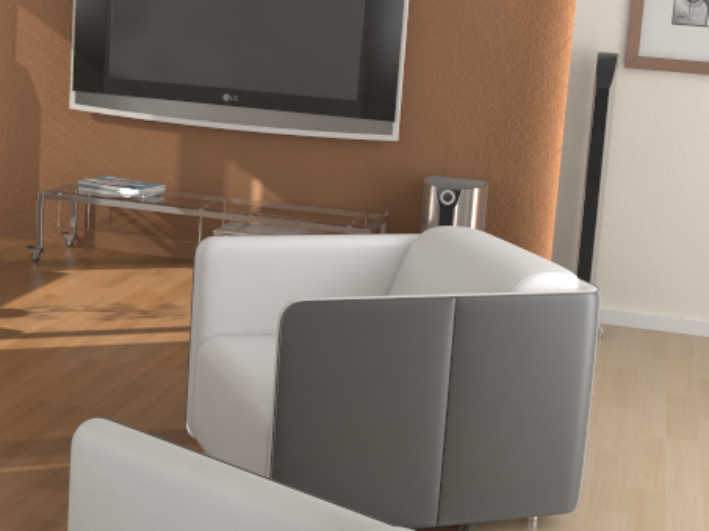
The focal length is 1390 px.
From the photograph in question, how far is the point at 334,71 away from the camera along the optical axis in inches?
246

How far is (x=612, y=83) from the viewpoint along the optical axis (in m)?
5.62

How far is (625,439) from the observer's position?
14.9ft

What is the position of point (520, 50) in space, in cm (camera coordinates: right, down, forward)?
(74, -95, 613)

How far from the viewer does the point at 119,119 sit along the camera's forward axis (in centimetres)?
661

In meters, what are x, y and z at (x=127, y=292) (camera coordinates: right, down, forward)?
(-0.97, 0.11, 5.96)

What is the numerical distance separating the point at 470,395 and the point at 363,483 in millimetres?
349

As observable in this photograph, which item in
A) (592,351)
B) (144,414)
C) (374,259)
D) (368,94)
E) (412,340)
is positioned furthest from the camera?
(368,94)

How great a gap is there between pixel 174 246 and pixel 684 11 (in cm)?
262

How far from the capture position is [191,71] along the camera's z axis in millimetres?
6393

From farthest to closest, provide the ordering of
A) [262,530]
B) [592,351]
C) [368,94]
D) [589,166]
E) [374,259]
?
[368,94] → [589,166] → [374,259] → [592,351] → [262,530]

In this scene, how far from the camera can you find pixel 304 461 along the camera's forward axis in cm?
341

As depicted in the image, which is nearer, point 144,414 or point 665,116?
point 144,414

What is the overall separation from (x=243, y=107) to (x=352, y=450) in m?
3.19

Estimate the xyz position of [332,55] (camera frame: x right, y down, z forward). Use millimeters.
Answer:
(-99, -948, 6232)

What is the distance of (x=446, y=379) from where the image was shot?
3.52 meters

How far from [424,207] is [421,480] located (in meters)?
2.65

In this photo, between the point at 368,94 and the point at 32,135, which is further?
the point at 32,135

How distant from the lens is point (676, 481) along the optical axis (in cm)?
420

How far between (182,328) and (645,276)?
1.99 m

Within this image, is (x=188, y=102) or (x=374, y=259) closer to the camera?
(x=374, y=259)

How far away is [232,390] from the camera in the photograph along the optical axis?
12.0ft

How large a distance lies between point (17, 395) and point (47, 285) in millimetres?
1485
